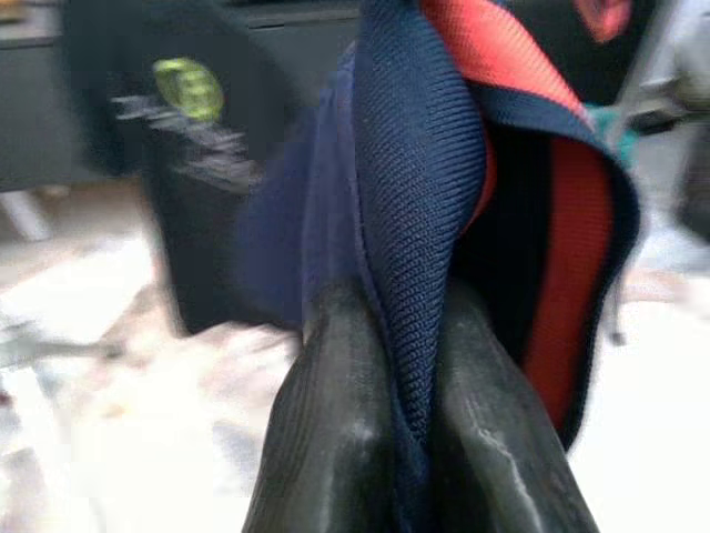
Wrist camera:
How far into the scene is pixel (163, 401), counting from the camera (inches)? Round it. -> 33 in.
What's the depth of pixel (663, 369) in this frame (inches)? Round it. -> 37 in.
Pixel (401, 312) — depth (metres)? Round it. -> 0.07 m.
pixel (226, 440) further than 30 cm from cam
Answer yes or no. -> Yes.
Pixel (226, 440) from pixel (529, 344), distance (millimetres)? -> 818 mm.
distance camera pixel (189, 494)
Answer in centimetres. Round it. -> 74 cm.
